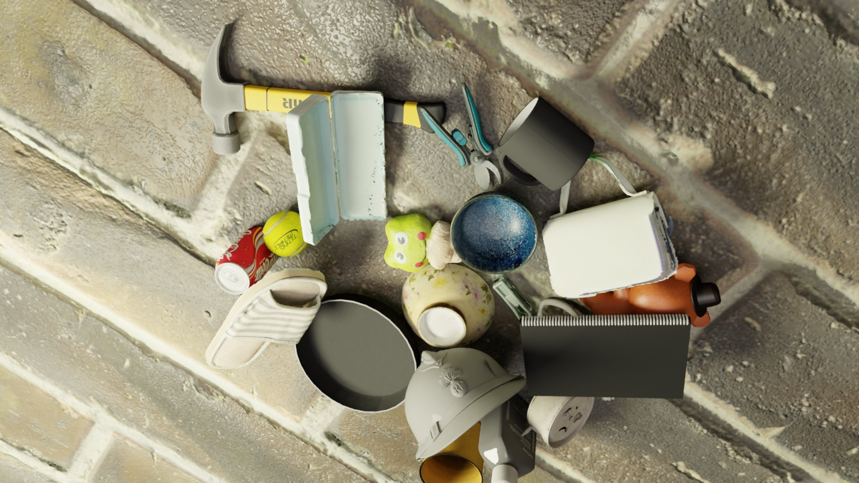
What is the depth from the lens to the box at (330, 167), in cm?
79.1
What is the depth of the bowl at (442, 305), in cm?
89.7
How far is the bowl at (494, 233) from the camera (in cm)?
81.7
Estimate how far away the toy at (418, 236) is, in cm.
85.9
